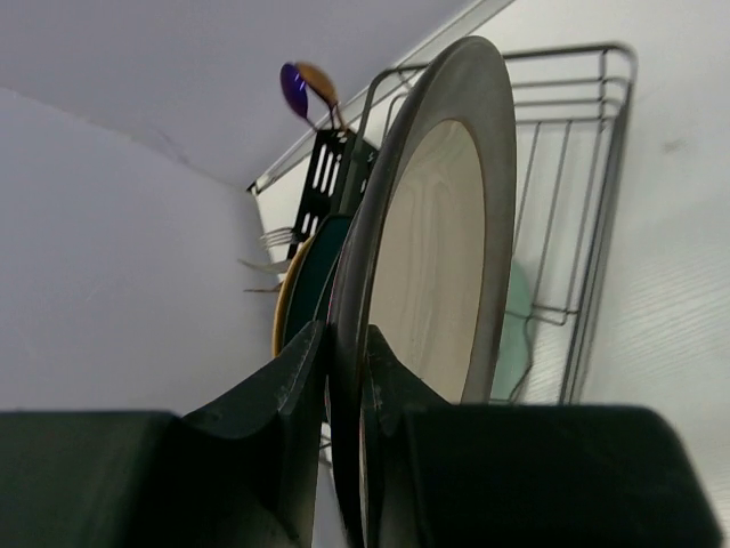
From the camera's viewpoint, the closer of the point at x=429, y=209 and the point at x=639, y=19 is the point at x=429, y=209.
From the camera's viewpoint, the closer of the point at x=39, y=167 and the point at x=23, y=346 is the point at x=23, y=346.
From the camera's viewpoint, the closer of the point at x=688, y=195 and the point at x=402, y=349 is the point at x=402, y=349.
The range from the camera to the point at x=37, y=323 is 38.8 centimeters.
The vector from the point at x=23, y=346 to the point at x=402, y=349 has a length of 35.3 centimeters.
